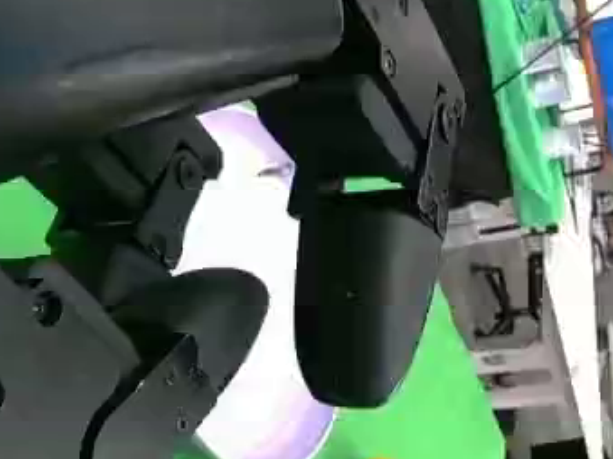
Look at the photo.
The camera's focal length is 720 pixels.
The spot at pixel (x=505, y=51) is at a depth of 40.0in.
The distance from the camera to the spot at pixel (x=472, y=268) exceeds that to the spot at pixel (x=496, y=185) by 94.7in.
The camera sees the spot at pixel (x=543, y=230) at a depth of 46.1in.
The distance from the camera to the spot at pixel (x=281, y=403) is 16.0in.
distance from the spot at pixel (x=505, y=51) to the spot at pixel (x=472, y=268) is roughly 103.2in
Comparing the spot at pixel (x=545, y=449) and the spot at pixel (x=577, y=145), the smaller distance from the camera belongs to the spot at pixel (x=577, y=145).
